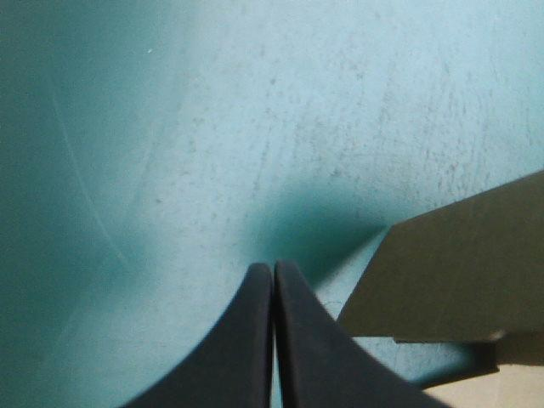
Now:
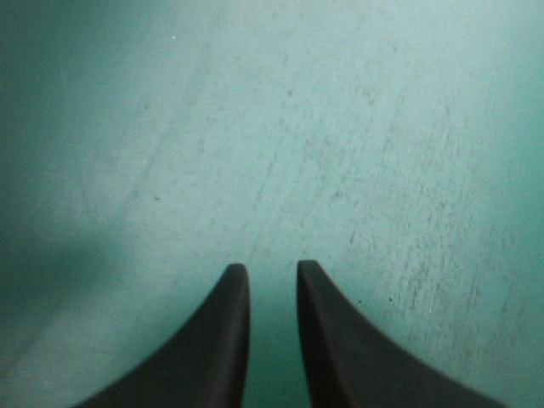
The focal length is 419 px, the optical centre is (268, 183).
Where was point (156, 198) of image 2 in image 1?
[157, 201]
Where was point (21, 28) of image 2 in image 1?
[12, 69]
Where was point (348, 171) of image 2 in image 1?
[345, 147]
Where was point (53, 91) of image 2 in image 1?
[49, 120]
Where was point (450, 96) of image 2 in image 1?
[447, 53]
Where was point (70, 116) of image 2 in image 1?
[67, 140]
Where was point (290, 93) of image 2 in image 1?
[273, 82]
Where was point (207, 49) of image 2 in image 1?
[185, 55]
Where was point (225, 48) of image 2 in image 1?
[202, 51]
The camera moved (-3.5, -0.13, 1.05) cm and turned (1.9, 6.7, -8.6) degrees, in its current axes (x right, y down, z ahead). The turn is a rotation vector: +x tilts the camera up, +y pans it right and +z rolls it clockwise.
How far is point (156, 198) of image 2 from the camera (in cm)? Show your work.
In image 1: (157, 201)
Lens distortion: small
Corrected for the turn = (157, 201) rotated by (-1.9, -6.7, 8.6) degrees = (100, 195)
Parallax in x = 100 - 156 = -56 px
Pixels from centre = 100 - 268 = -168 px
Depth = (focal length * move right - pixels from centre * move ahead) / parallax = (419 * (-3.5) - (-168) * 1.05) / (-56) = (-1466.5 - (-176.4)) / (-56) = -1290.1 / (-56) = 23.0 cm
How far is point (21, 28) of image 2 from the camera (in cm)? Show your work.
In image 1: (12, 69)
Lens distortion: small
Corrected for the turn = (12, 69) rotated by (-1.9, -6.7, 8.6) degrees = (-36, 32)
Parallax in x = -36 - 21 = -57 px
Pixels from centre = -36 - 268 = -304 px
Depth = (focal length * move right - pixels from centre * move ahead) / parallax = (419 * (-3.5) - (-304) * 1.05) / (-57) = (-1466.5 - (-319.2)) / (-57) = -1147.3 / (-57) = 20.1 cm
